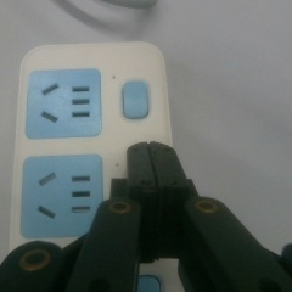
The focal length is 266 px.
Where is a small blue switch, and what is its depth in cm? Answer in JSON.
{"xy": [136, 99], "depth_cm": 12.1}
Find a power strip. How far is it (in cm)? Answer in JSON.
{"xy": [92, 55], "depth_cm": 12.8}
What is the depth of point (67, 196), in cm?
11.1
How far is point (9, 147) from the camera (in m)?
0.146
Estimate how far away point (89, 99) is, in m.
0.122
